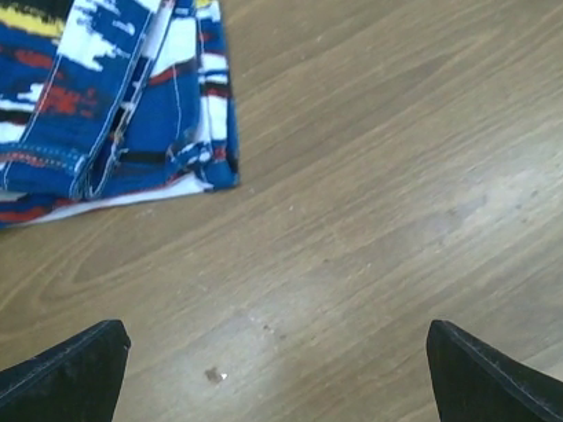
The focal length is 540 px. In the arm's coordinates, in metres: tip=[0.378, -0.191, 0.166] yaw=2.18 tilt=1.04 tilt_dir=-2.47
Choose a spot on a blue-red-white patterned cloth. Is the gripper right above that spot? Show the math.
Blue-red-white patterned cloth: at (41, 74)
Going straight down, the gripper lands at: (314, 345)
Offset right in the image: about -0.143 m
Offset up in the image: about 0.145 m
Image right, in the arm's axes = (cos(yaw), sin(yaw)) = (cos(2.18), sin(2.18)) = (-0.572, 0.820)
Image up, in the arm's axes = (-sin(yaw), cos(yaw)) = (-0.820, -0.572)
Move = offset right * image right + offset up * image up = -0.143 * (-0.572, 0.820) + 0.145 * (-0.820, -0.572) = (-0.037, -0.200) m
Goal = tip + move = (0.378, -0.191) + (-0.037, -0.200) = (0.341, -0.391) m
Distance to move = sqrt((-0.037)^2 + (-0.200)^2) = 0.203 m
Lined up (within 0.02 m)? 0.203 >= 0.02, so no
